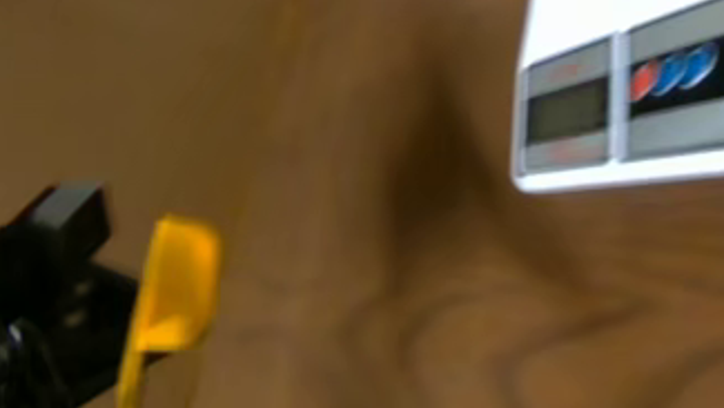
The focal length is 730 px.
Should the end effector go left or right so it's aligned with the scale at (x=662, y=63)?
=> Right
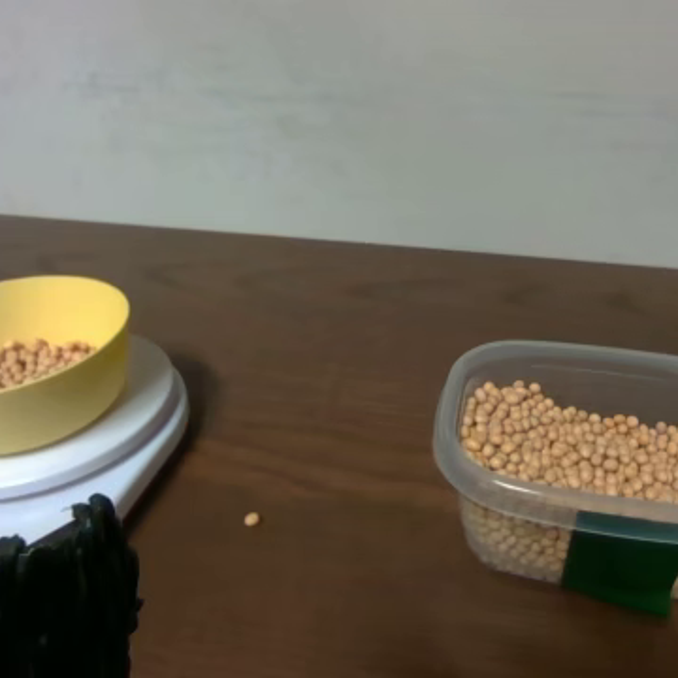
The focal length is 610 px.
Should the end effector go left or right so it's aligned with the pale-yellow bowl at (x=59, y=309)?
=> Left
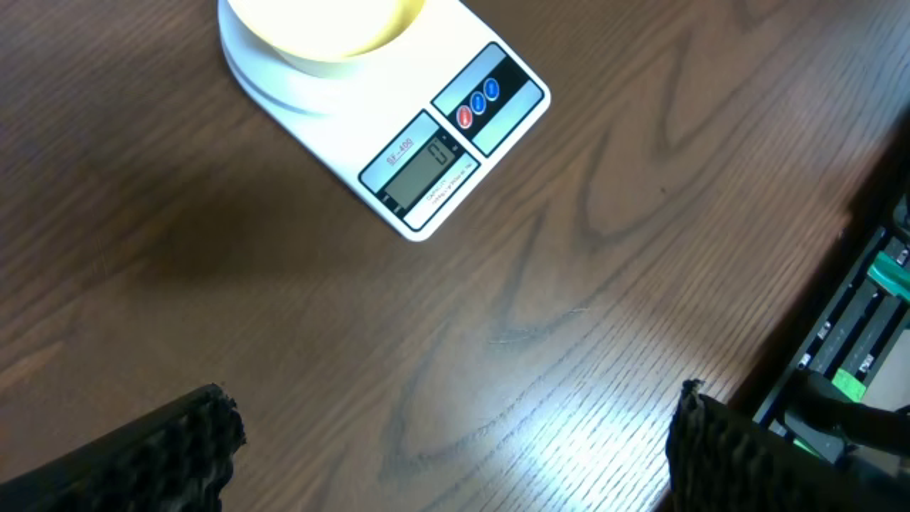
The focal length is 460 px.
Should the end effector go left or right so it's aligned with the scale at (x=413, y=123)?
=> Left
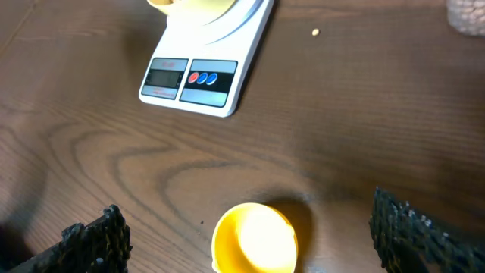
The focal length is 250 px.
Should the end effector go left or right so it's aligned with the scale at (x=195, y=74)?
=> Left
